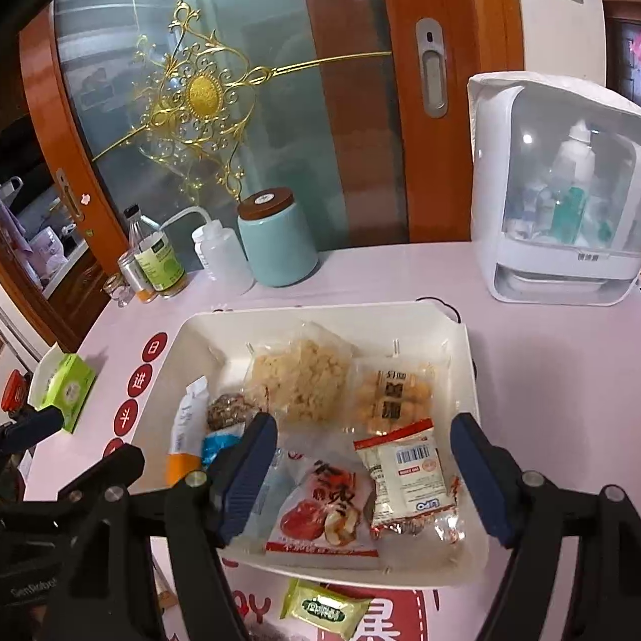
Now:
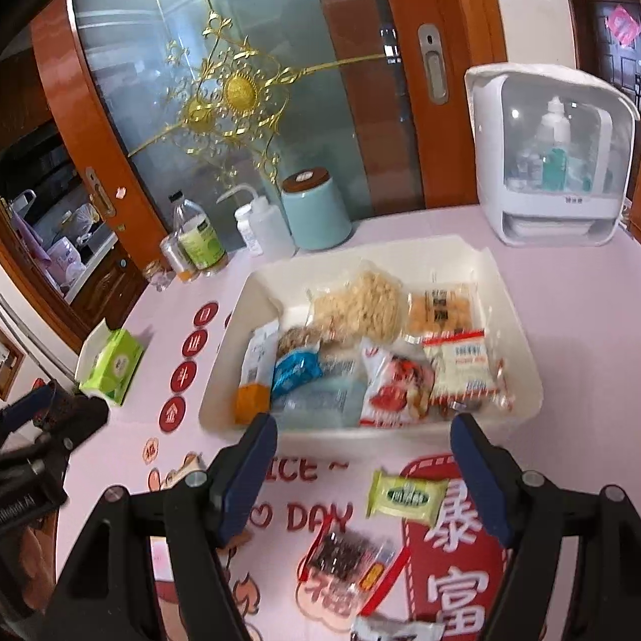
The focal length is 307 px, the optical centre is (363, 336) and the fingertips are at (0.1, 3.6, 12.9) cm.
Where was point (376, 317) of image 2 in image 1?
[314, 399]
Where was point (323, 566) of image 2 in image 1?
out of view
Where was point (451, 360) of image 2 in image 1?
[393, 471]
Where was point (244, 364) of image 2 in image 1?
[175, 425]
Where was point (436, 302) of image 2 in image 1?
[389, 390]
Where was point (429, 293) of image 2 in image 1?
[382, 375]
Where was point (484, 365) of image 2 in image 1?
[437, 474]
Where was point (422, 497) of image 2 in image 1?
[337, 615]
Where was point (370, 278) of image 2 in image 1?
[312, 349]
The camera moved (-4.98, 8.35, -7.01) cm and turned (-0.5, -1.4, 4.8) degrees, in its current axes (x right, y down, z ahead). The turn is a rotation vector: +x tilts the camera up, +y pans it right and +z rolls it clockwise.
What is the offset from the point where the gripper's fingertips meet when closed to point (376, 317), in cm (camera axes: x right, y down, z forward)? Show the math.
Match in image 1: (314, 399)
Lens distortion: small
Corrected for the turn = (314, 399) rotated by (0.5, 1.4, -4.8) degrees = (327, 400)
Disparity in y = 400 - 317 = 83 px
Pixels from centre = 400 - 336 = 64 px
Depth = (focal length * move down - pixels from centre * move ahead) / disparity = (307 * 8.35 - 64 * (-7.01)) / 83 = (2563.45 - (-448.64)) / 83 = 3012.09 / 83 = 36.3 cm
Right of the camera = (x - centre x) * depth / focal length = (376 - 363) * 36.3 / 307 = 1.5 cm
Down from the camera = (y - centre y) * depth / focal length = (317 - 336) * 36.3 / 307 = -2.2 cm
From the fingertips = (right, down, depth) - fingertips = (1.5, -2.2, 36.3) - (0.1, 3.6, 12.9) = (1.4, -5.8, 23.4) cm
Between the fingers? no
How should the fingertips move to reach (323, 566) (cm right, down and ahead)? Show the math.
Match in image 1: out of view, so can't triangulate
Estimated depth: about 21.4 cm
Right of the camera: about -3.6 cm
Down from the camera: about 20.4 cm
From the fingertips = (right, down, depth) - fingertips = (-3.6, 20.4, 21.4) - (0.1, 3.6, 12.9) = (-3.7, 16.8, 8.5) cm
Between the fingers? no
